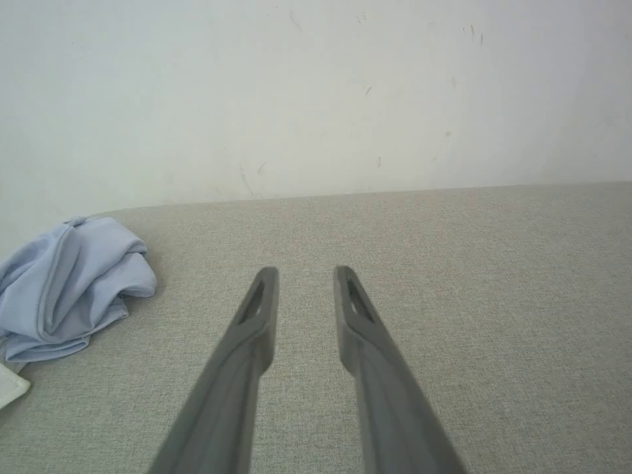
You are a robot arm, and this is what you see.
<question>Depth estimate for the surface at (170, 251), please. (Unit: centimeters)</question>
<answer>38.2 cm.</answer>
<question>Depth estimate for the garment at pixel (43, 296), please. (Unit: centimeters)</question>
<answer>23.9 cm.</answer>
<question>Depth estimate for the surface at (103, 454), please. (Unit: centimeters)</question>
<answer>20.9 cm.</answer>
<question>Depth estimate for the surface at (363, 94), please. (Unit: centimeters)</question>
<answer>55.4 cm.</answer>
